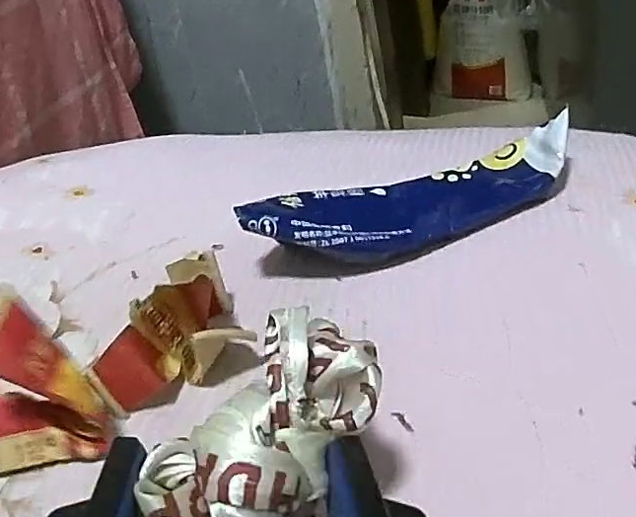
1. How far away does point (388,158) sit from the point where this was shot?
285 mm
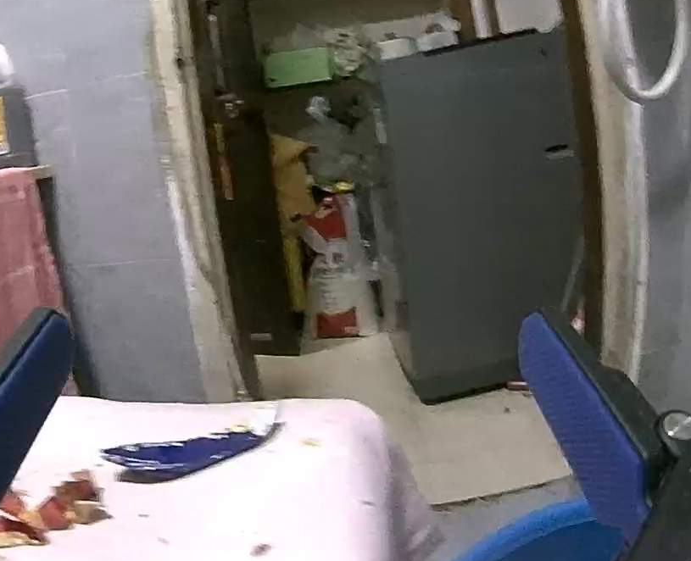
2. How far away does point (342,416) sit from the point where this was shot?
427 mm
